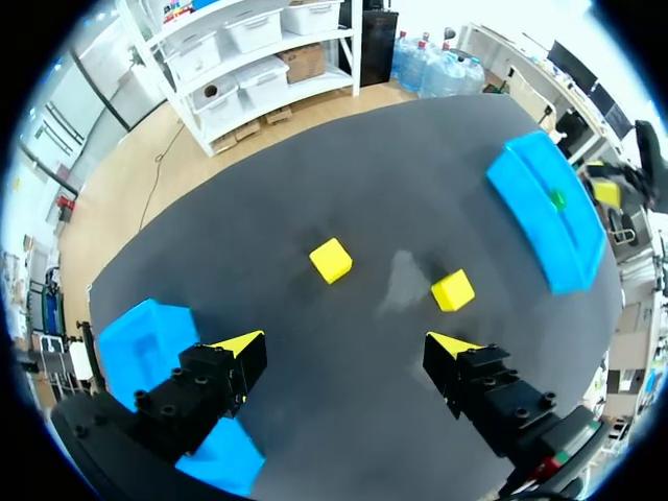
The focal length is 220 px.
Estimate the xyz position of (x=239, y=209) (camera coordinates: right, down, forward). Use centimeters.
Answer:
(-13.4, -5.9, 25.4)

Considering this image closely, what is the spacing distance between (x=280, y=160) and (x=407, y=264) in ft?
0.705

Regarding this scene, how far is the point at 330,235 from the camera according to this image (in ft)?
0.800

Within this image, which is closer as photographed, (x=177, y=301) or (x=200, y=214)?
(x=177, y=301)

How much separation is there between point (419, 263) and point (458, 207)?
0.328 feet

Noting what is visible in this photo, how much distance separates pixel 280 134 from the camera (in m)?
1.189

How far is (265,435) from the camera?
17.9 cm

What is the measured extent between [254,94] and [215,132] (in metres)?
0.337

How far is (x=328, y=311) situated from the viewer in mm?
222

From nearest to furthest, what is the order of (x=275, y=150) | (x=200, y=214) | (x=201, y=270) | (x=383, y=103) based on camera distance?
(x=201, y=270) → (x=200, y=214) → (x=275, y=150) → (x=383, y=103)

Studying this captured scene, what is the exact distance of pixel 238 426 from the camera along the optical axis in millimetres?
173

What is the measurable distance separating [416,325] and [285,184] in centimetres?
22.9

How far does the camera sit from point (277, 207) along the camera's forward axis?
254 mm

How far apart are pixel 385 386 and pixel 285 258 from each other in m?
0.177

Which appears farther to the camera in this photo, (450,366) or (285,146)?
(285,146)

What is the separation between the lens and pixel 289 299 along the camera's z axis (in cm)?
22.5

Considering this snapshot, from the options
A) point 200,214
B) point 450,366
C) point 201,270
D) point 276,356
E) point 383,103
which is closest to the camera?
point 450,366

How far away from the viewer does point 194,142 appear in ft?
3.912

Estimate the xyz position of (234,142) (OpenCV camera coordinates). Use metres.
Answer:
(-0.708, -0.727, 1.154)

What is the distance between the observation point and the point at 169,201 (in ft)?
3.521

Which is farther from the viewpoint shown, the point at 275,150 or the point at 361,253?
the point at 275,150

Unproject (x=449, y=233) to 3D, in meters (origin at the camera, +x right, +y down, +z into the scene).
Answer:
(0.127, -0.027, 0.245)
